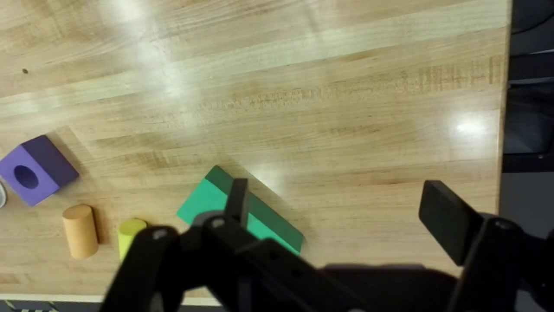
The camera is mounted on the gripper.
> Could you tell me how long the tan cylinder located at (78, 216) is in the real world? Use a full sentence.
Based on the photo, the length of the tan cylinder located at (78, 216) is estimated at 8.4 centimetres.
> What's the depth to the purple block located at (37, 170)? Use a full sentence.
The distance between the lens and the purple block located at (37, 170) is 43.6 centimetres.
